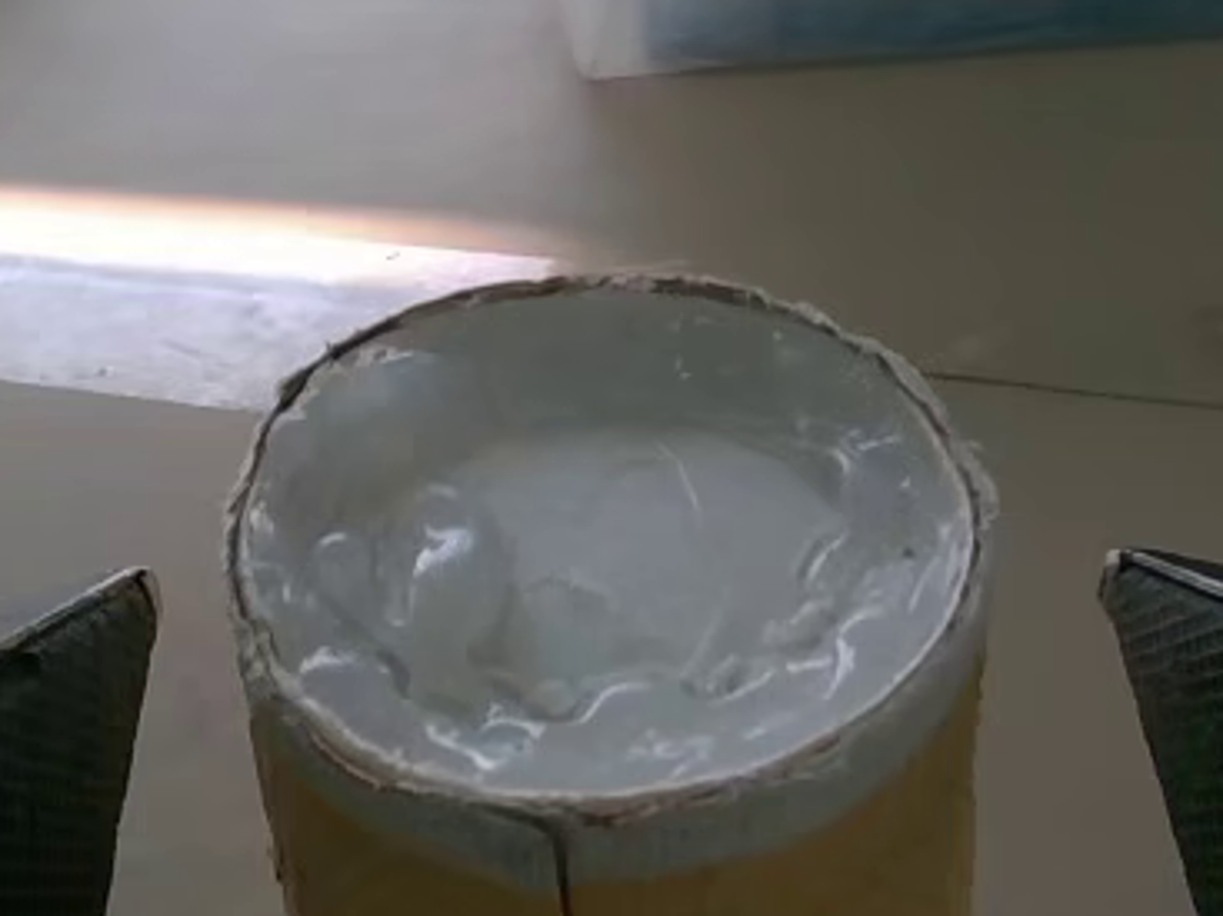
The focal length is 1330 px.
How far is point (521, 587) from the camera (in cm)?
8.9
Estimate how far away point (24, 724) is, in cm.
7.6
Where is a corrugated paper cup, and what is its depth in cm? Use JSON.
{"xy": [604, 567], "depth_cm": 9.0}
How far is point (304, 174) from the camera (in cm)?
30.6
